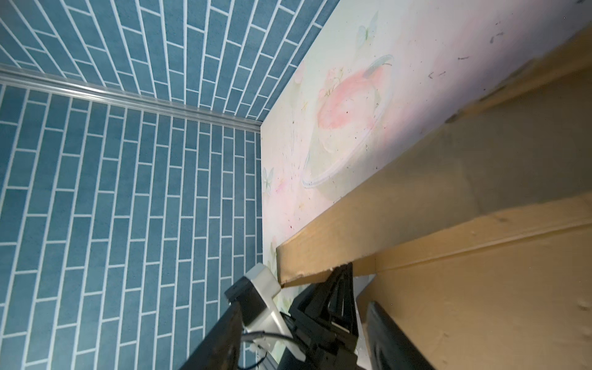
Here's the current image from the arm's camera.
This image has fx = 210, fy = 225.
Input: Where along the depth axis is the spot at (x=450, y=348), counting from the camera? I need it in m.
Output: Depth: 0.196m.
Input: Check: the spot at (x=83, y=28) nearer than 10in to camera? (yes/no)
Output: No.
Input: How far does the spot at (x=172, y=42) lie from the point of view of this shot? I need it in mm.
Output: The spot at (x=172, y=42) sits about 488mm away.
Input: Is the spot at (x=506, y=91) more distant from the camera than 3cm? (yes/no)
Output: Yes.
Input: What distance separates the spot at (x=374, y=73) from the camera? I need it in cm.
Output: I'd say 30.3cm.
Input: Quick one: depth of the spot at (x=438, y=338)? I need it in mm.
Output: About 207mm.
